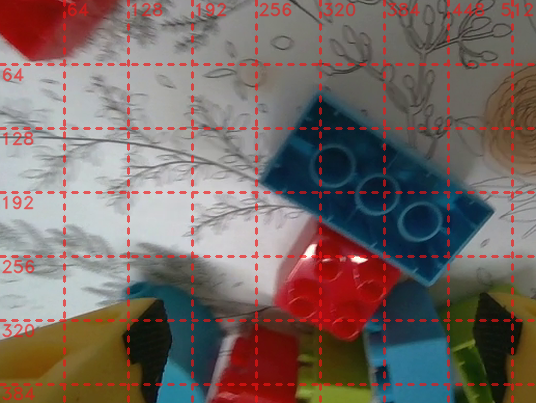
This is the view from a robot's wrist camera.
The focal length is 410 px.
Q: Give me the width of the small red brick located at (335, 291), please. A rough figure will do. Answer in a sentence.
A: The small red brick located at (335, 291) is approximately 31 mm in width.
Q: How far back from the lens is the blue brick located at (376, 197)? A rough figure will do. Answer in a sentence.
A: The blue brick located at (376, 197) has a depth from the camera of 122 mm.
